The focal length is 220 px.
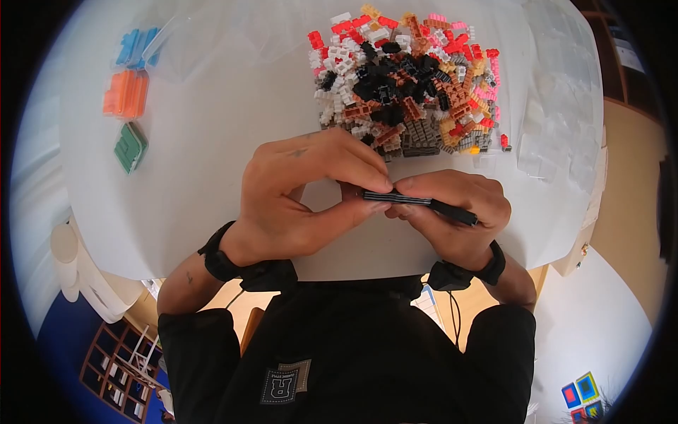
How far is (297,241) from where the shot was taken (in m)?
0.13

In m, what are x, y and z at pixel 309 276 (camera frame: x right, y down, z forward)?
(-0.037, 0.073, 0.232)

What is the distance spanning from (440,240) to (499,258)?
0.352 ft

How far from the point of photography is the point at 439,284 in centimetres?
21.8

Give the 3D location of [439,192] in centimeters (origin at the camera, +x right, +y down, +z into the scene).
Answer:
(5.8, -1.1, 12.0)

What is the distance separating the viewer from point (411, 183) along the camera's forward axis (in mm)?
125

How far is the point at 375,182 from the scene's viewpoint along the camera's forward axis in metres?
0.12

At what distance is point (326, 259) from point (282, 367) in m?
0.15

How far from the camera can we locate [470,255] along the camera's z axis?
0.503 feet

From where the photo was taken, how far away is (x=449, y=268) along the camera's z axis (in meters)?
0.22

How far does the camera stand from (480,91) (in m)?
0.14

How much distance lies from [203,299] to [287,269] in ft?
0.41

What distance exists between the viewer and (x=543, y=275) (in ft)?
4.71

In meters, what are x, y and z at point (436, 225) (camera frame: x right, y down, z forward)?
(0.067, 0.011, 0.143)

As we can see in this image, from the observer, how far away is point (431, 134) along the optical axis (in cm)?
17.0
